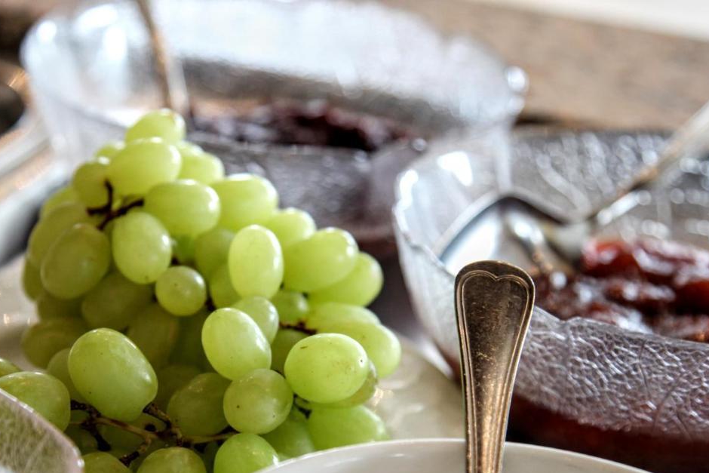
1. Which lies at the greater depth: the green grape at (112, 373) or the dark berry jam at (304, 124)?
the dark berry jam
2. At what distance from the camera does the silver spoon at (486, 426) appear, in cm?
42.3 centimetres
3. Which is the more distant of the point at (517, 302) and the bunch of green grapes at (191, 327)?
the bunch of green grapes at (191, 327)
